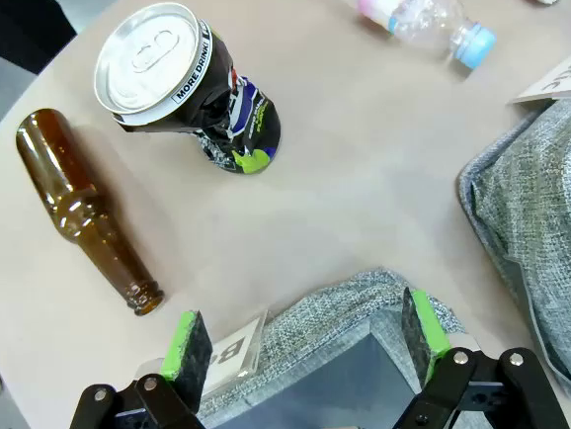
the spot at 100,390 depth estimate ... 0.087 m
the spot at 271,269 range from camera ... 0.247 m
deeper object, the spot at 93,157 vs the spot at 344,291 ... the spot at 93,157
camera range to the spot at 112,18 ... 0.297 m
the spot at 551,111 depth from viewpoint ... 0.167 m
the spot at 138,408 depth estimate ... 0.087 m
